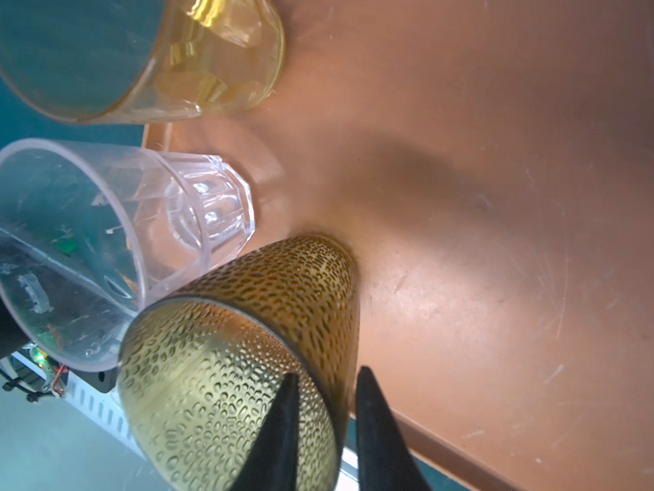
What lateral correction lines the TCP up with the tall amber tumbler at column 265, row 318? Should be 14 millimeters to the left.
